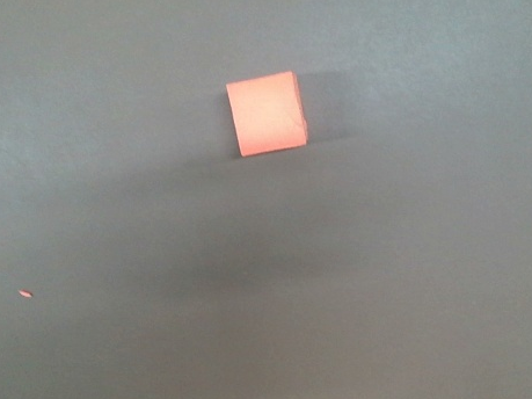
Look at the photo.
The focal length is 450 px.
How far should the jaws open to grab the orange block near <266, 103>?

The estimated width of the orange block near <266, 103> is 0.060 m.

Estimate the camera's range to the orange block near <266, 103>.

The estimated depth of the orange block near <266, 103> from the camera is 0.397 m.

